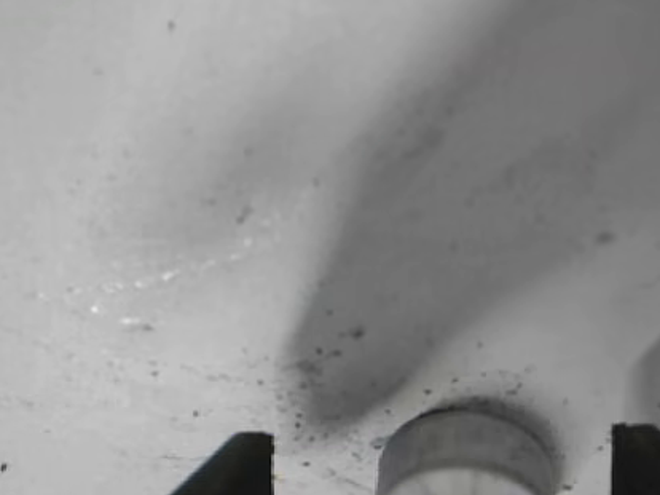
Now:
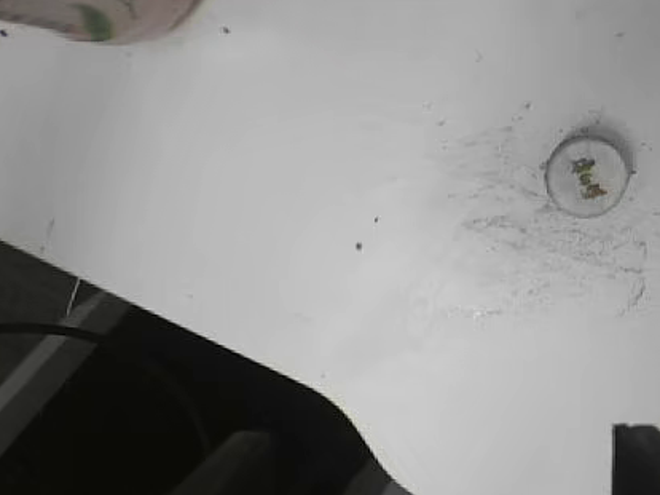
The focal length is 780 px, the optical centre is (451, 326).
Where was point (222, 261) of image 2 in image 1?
out of view
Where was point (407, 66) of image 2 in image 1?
[42, 193]
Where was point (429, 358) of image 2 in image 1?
out of view
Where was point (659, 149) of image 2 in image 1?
hidden
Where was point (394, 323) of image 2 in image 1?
out of view
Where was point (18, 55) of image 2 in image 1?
out of view
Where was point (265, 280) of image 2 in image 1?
out of view
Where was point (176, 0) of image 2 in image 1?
out of view
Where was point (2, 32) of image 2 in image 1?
out of view
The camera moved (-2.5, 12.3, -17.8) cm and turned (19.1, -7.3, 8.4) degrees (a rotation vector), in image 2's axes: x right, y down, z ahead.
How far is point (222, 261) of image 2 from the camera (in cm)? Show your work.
In image 1: out of view, so can't triangulate
Depth by eye: about 32.3 cm
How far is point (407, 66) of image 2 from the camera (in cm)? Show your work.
In image 1: (42, 193)
Lens distortion: small
Without the rotation = (42, 193) rotated by (-19.1, 7.3, -8.4) degrees = (163, 507)
Disparity in y = 507 - 66 = 441 px
Pixels from centre = 507 - 326 = 181 px
Depth = (focal length * move down - pixels from centre * move ahead) / disparity = (780 * 12.3 - 181 * (-17.8)) / 441 = (9594 - (-3221.8)) / 441 = 12815.8 / 441 = 29.1 cm
